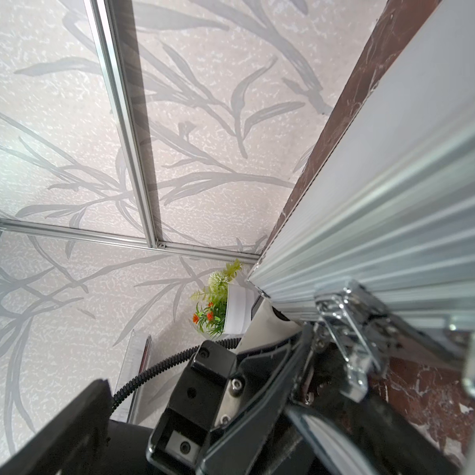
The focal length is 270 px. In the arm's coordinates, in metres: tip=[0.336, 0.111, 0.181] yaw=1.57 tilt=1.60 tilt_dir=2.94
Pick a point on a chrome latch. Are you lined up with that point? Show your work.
Chrome latch: at (352, 329)
Going straight down, the gripper lands at: (318, 405)
Error right in the image: about 0.028 m
Error up in the image: about 0.003 m
Image right, in the arm's axes = (cos(yaw), sin(yaw)) = (cos(1.57), sin(1.57)) = (0.001, 1.000)
Image up, in the arm's axes = (-sin(yaw), cos(yaw)) = (-1.000, 0.001)
Move = error right * image right + error up * image up = 0.028 * (0.001, 1.000) + 0.003 * (-1.000, 0.001) = (-0.003, 0.028) m
Target = tip + move = (0.336, 0.111) + (-0.003, 0.028) = (0.333, 0.139) m
Distance to move = sqrt((-0.003)^2 + 0.028^2) = 0.028 m
Lined up (within 0.02 m)? 0.028 >= 0.02, so no
